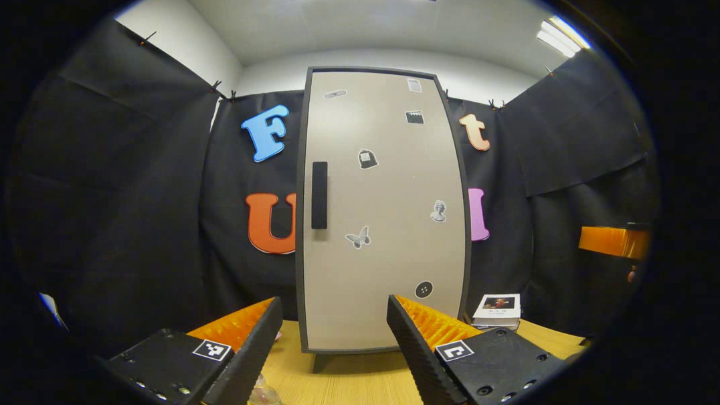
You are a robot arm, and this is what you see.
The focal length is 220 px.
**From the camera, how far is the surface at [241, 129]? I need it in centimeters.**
Looks like 94.8 cm.

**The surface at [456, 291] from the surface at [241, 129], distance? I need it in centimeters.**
Somewhere around 119.7 cm.

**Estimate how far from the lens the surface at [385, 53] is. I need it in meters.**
Approximately 1.502 m.

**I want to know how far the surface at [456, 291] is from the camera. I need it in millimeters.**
Around 408 mm.

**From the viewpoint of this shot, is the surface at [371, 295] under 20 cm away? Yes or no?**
No

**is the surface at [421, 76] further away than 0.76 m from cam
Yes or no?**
No

